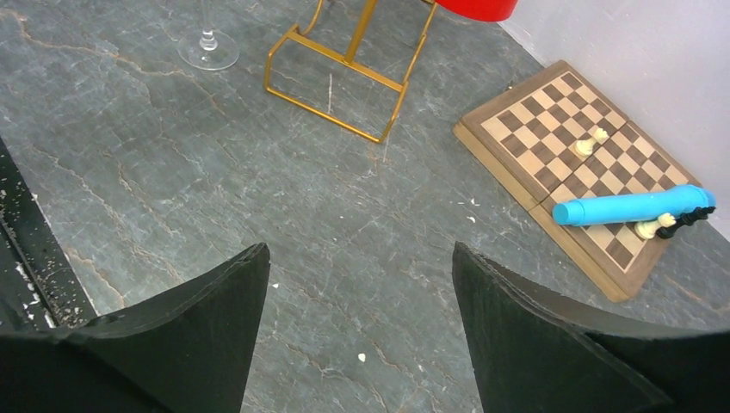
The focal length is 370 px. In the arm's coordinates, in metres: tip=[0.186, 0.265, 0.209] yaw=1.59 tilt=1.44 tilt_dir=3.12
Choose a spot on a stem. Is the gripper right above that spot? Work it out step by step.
Stem: pixel (208, 43)
Going straight down, the gripper lands at: (298, 346)
Offset right in the image ~ -0.141 m
Offset up in the image ~ 0.337 m
Image right, in the arm's axes = (cos(yaw), sin(yaw)) = (cos(1.59), sin(1.59)) = (-0.019, 1.000)
Image up, in the arm's axes = (-sin(yaw), cos(yaw)) = (-1.000, -0.019)
Move = offset right * image right + offset up * image up = -0.141 * (-0.019, 1.000) + 0.337 * (-1.000, -0.019) = (-0.334, -0.147) m
Target = tip + move = (0.186, 0.265) + (-0.334, -0.147) = (-0.148, 0.118) m
Distance to move = sqrt((-0.334)**2 + (-0.147)**2) = 0.365 m
Lined up (within 0.02 m)? 0.365 >= 0.02, so no
